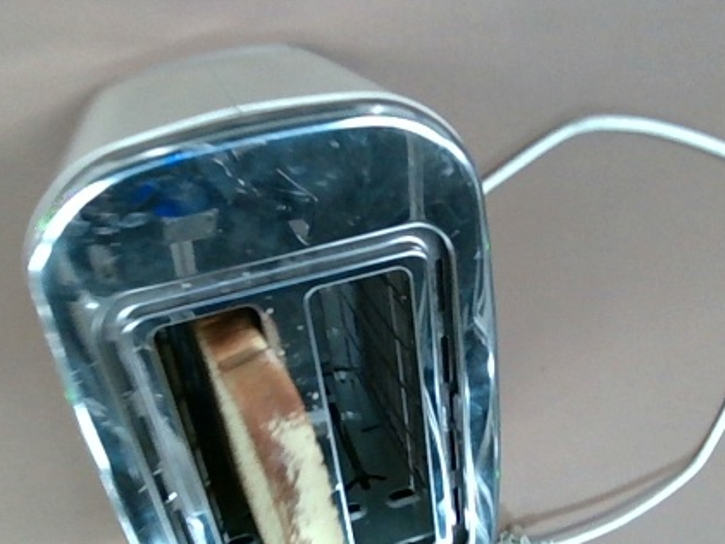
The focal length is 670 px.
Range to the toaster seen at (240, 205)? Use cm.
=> 20.0 cm
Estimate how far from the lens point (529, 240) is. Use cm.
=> 45.0 cm
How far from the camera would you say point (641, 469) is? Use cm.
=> 57.4 cm
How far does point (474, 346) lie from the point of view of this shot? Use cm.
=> 24.4 cm
